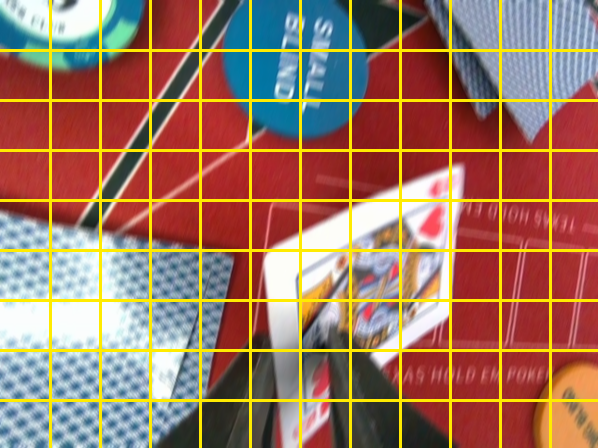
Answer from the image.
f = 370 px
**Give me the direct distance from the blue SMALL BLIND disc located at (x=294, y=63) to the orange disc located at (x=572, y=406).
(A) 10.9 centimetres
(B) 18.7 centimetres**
B

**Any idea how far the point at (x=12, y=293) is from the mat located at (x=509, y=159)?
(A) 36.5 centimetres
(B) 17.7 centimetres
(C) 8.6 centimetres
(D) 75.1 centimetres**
B

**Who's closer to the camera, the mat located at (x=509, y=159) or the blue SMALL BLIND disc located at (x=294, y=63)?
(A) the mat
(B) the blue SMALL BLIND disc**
B

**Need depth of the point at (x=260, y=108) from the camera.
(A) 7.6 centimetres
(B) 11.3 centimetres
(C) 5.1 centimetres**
B

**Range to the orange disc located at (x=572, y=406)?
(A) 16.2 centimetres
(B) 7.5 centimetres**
A

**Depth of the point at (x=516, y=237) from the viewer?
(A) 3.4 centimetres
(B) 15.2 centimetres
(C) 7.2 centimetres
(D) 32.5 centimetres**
B

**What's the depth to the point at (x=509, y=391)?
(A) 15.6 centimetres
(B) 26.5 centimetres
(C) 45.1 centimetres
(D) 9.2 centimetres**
A

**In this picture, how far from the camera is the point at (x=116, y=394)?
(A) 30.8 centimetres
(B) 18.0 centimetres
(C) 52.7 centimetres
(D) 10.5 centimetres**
D

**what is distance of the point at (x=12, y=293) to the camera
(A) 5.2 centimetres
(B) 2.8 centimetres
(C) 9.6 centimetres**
C

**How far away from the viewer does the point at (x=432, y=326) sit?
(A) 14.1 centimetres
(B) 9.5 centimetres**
A

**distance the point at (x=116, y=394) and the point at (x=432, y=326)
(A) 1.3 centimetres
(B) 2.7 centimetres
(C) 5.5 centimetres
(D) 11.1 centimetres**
D

